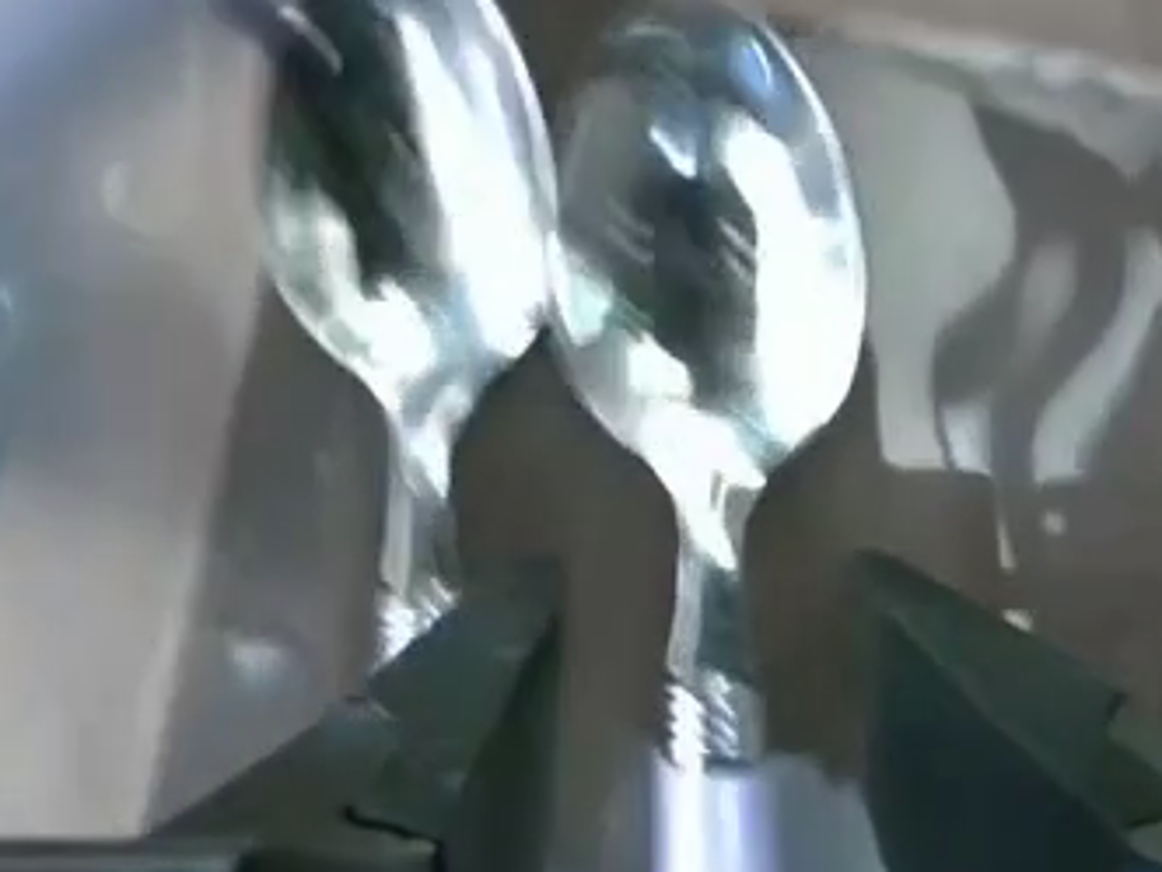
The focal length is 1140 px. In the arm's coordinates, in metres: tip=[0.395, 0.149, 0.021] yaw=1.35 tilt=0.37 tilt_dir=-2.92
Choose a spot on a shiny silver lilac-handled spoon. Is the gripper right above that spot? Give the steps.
Shiny silver lilac-handled spoon: at (705, 334)
Where the gripper would land: (712, 600)
Error right in the image ≈ -0.001 m
Error up in the image ≈ 0.026 m
Image right, in the arm's axes = (cos(yaw), sin(yaw)) = (cos(1.35), sin(1.35)) = (0.219, 0.976)
Image up, in the arm's axes = (-sin(yaw), cos(yaw)) = (-0.976, 0.219)
Move = error right × image right + error up × image up = -0.001 × (0.219, 0.976) + 0.026 × (-0.976, 0.219) = (-0.026, 0.005) m
New position = tip + move = (0.395, 0.149) + (-0.026, 0.005) = (0.369, 0.154) m
Distance to move = √((-0.026)² + 0.005²) = 0.026 m
Lined up (within 0.02 m)? 0.026 ≥ 0.02, so no
